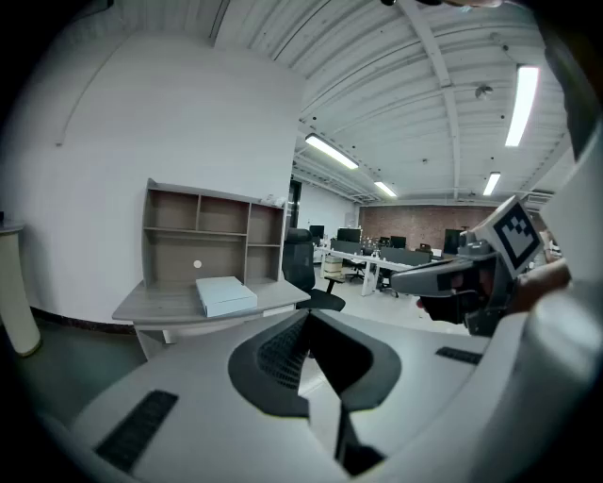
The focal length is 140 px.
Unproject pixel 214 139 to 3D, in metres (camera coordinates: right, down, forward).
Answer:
(-0.623, -0.713, 0.773)

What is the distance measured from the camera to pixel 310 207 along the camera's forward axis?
4.40 meters

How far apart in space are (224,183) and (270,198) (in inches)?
13.62

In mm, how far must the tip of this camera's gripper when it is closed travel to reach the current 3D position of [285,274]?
1375

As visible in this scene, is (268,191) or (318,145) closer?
(268,191)

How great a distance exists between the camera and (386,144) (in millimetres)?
2182

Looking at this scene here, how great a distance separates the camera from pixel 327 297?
1.45 metres

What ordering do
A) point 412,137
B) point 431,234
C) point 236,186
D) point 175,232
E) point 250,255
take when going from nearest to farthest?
point 175,232, point 236,186, point 250,255, point 412,137, point 431,234

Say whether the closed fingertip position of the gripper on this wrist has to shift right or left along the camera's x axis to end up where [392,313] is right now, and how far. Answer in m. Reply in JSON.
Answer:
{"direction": "right", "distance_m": 1.401}

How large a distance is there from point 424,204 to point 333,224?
335.6 cm

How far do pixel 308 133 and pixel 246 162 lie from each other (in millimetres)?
1905

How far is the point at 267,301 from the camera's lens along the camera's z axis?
2.456 feet

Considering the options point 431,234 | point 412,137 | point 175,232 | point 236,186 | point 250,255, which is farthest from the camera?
point 431,234

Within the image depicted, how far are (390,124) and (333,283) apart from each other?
8.340 ft

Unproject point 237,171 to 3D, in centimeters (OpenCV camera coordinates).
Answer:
(-47.2, -50.4, 91.3)

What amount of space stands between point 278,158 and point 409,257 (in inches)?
89.07

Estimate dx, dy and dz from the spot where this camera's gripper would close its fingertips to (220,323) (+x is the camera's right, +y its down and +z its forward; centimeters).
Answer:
(-37.3, 30.5, 41.0)

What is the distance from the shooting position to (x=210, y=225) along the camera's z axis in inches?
33.62

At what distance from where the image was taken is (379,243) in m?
2.71

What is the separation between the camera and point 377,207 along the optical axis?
204.45 inches

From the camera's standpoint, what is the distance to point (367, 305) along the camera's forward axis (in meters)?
2.21

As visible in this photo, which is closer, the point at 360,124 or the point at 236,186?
the point at 236,186

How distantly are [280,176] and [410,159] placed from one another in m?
3.07

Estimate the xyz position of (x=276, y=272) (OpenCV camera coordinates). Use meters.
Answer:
(-0.209, 0.241, 1.076)

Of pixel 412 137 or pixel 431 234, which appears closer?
pixel 412 137

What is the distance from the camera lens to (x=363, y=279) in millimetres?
3501

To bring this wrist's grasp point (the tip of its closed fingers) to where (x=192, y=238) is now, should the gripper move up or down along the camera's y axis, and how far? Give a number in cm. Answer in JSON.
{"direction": "up", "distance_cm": 7.2}
